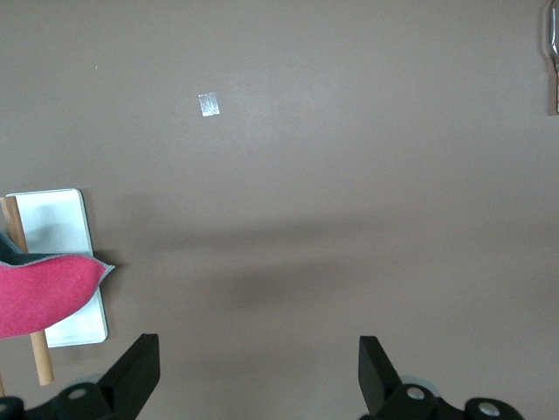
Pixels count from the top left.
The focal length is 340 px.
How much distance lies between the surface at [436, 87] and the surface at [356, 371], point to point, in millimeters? 457 mm
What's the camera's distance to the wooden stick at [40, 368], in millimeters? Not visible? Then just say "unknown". 423 mm
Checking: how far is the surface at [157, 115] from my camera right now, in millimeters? 480 mm
